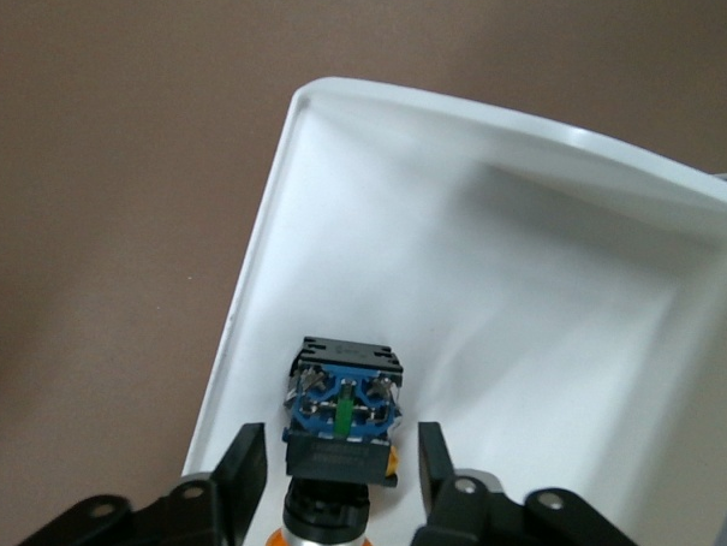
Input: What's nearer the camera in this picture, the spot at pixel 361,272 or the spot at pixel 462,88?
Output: the spot at pixel 361,272
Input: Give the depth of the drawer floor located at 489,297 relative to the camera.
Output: 17.3 centimetres
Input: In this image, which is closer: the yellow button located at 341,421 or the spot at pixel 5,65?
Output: the yellow button located at 341,421
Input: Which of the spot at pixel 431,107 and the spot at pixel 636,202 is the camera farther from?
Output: the spot at pixel 636,202
